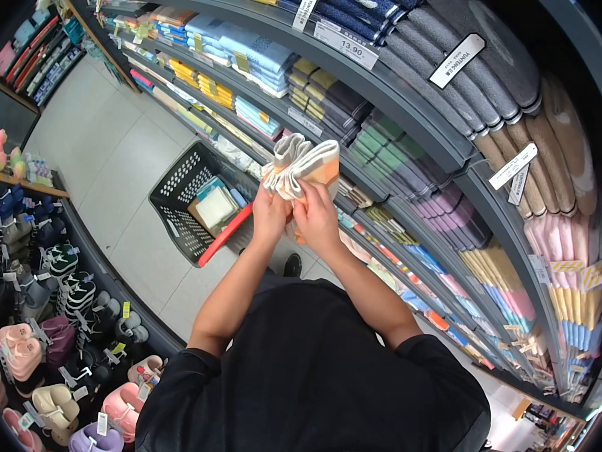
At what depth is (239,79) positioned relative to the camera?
524 millimetres

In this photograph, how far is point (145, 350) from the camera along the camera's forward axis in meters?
1.211

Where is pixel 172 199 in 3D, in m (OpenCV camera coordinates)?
(-0.718, -0.149, 1.142)

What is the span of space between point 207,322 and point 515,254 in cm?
56.8

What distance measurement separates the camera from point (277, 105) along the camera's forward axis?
523mm

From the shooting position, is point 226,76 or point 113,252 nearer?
point 226,76

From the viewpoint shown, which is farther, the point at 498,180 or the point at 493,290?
the point at 493,290

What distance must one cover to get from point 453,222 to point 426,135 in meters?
0.280

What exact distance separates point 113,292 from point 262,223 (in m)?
1.708

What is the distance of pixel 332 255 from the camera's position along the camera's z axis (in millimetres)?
404

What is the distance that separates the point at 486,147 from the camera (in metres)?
0.246

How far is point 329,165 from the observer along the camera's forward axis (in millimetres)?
471

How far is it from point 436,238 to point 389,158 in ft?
0.961

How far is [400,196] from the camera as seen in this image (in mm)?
508

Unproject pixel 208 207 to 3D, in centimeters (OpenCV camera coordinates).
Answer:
(-55.3, -11.4, 130.0)

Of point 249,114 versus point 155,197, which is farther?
point 155,197

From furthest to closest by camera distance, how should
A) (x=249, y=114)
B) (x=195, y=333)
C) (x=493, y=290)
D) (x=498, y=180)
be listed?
(x=249, y=114) → (x=493, y=290) → (x=195, y=333) → (x=498, y=180)

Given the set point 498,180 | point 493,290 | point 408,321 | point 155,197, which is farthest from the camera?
point 155,197

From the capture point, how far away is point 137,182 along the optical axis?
1.886 m

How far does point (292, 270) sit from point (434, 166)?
48.34 inches

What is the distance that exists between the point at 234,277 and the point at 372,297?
0.251 m

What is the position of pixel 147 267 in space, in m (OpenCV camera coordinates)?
(-1.184, 0.309, 1.484)

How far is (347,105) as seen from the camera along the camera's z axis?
0.401m
